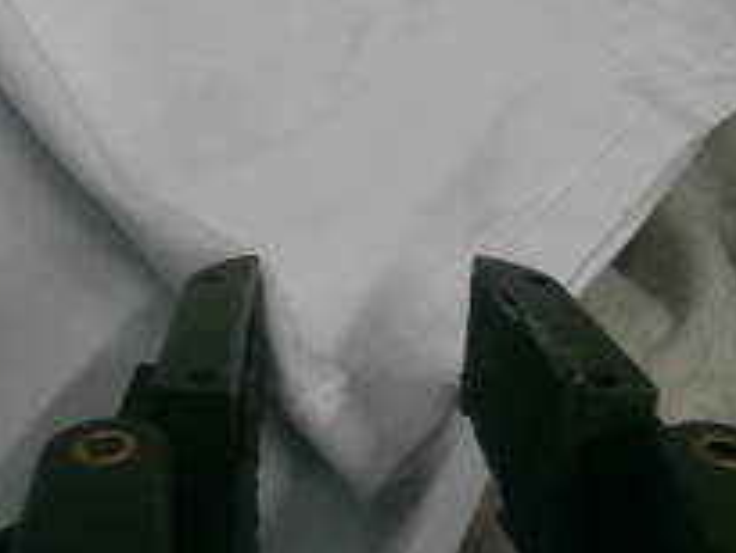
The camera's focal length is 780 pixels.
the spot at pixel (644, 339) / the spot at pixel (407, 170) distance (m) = 0.15
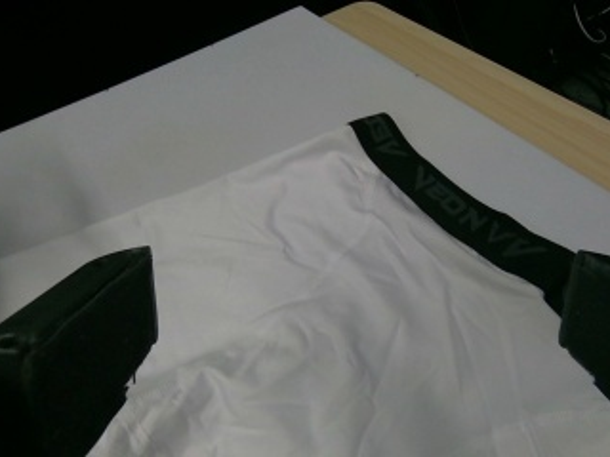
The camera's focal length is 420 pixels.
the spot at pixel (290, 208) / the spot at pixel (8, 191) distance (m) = 0.25
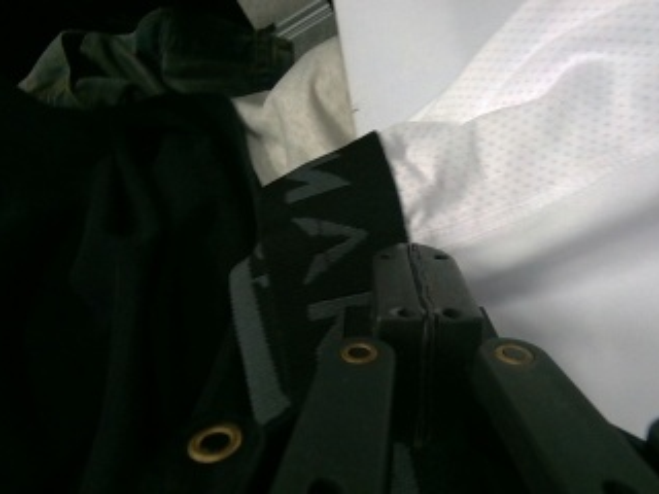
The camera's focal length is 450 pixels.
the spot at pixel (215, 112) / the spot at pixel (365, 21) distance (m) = 0.21
